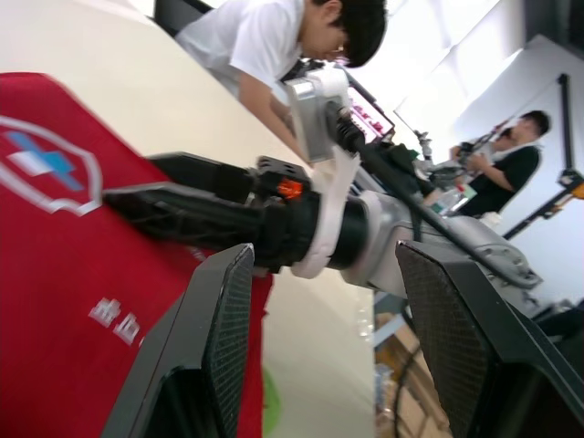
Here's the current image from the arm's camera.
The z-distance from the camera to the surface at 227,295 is 7.3 centimeters.
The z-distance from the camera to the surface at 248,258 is 9.5 centimeters.
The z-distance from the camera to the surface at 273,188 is 19.5 centimeters.
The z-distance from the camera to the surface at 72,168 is 15.7 centimeters.
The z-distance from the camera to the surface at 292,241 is 18.9 centimeters.
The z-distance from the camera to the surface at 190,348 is 6.1 centimeters.
